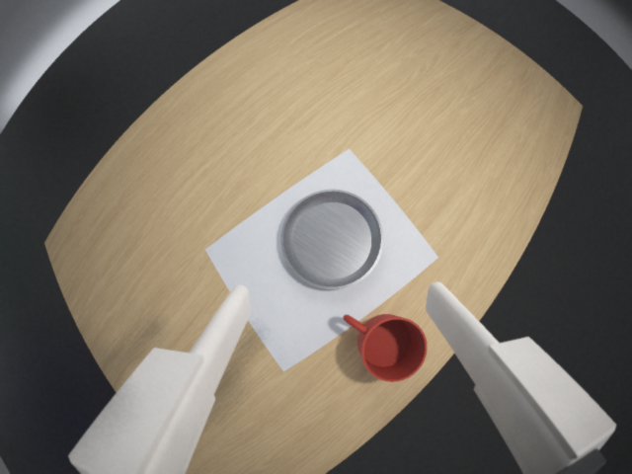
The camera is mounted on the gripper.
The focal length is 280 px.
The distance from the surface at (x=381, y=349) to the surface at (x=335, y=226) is 210 mm.
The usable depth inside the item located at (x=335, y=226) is 16 mm.
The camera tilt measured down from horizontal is 77 deg.
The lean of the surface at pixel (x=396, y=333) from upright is 90 deg.
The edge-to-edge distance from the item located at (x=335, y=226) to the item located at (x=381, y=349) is 41 mm.
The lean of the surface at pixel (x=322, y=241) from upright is 90 deg.
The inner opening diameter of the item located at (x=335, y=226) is 153 mm.
